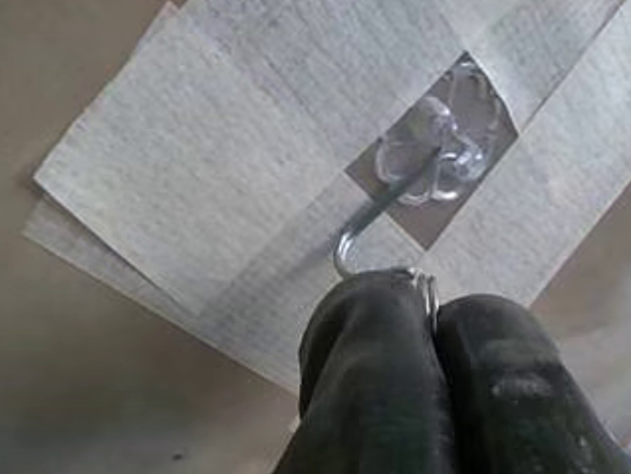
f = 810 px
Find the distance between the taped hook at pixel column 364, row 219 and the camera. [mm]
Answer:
Maybe 122mm.
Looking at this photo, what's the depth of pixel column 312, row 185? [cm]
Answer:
Approximately 11.5cm.
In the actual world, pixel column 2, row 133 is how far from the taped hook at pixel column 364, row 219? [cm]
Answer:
Just about 5.3cm.
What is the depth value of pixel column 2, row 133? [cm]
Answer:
I'd estimate 9.2cm.
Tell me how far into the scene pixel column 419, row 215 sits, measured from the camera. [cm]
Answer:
Roughly 12.7cm.
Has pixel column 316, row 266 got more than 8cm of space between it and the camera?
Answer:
yes
